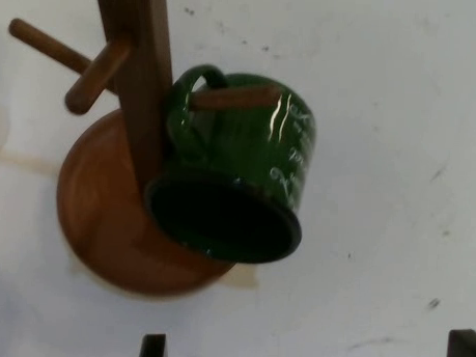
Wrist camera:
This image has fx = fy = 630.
[request] How far does the green mug extend at its longest? In cm, please. Roughly is fine. Return JSON.
[reply] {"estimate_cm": 11}
[request] What's the actual width across the green mug? In cm, please. Roughly is fine. Return JSON.
[reply] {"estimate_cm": 7}
